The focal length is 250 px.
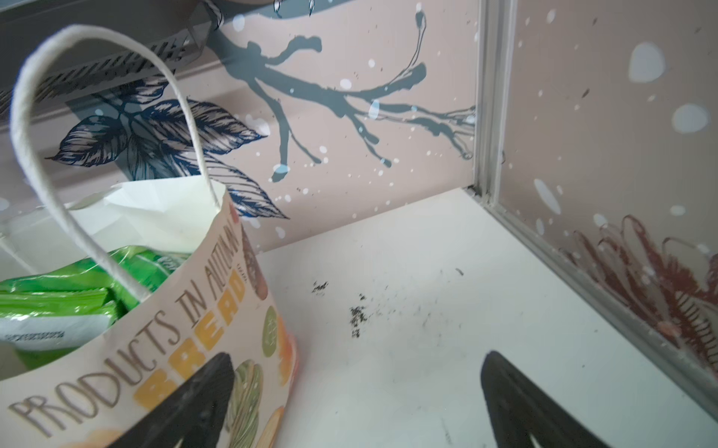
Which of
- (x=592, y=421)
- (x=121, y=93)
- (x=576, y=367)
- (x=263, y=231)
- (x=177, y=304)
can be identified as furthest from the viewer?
(x=263, y=231)

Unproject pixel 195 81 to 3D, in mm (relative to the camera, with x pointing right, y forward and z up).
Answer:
(-252, 389, 201)

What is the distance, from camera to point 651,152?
0.255 meters

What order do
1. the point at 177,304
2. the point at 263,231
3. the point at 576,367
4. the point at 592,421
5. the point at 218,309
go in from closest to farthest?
the point at 177,304
the point at 218,309
the point at 592,421
the point at 576,367
the point at 263,231

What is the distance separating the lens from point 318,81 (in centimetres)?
41.9

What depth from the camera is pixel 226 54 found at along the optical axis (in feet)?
1.241

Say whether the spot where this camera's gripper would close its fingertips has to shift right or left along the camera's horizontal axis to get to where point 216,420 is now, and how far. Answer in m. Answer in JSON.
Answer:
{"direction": "left", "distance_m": 0.046}

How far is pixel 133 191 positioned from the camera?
0.228 m

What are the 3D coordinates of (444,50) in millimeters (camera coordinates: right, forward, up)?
(145, 423, 267)

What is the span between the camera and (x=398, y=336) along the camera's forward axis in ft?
1.088

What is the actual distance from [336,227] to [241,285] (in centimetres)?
39.0

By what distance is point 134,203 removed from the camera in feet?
0.764

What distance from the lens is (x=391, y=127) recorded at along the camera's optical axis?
47.9 cm

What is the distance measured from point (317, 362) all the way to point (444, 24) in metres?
0.511

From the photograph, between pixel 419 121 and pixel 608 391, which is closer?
pixel 608 391

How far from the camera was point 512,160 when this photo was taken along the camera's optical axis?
1.548 ft

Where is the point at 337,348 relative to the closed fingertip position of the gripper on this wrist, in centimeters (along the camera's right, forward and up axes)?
(-2.6, 24.2, -11.1)

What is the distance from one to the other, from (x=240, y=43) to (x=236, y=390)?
42.0 cm

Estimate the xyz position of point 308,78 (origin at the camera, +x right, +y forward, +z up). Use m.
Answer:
(-0.081, 0.414, 0.218)

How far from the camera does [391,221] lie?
0.517 meters

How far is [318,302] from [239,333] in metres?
0.238

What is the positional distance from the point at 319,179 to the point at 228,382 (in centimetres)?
43.6

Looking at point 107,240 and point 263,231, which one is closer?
point 107,240

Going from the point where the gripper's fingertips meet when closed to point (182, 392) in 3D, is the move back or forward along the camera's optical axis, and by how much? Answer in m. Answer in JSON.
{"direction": "back", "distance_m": 0.022}

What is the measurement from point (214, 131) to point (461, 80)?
0.441 m

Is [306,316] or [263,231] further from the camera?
[263,231]

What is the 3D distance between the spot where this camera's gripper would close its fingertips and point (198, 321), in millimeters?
95
